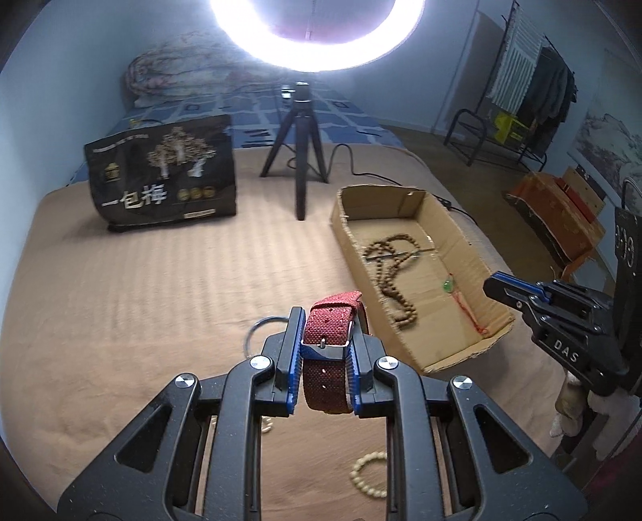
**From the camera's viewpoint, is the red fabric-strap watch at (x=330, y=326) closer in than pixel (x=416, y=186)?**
yes

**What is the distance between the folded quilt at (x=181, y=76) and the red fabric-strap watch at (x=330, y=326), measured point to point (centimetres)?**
109.2 centimetres

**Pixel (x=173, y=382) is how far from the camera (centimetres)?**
6.3 centimetres

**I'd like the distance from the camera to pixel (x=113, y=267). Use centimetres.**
25.4 centimetres

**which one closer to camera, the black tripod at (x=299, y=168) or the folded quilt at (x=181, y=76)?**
the black tripod

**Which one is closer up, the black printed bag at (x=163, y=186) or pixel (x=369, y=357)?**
pixel (x=369, y=357)

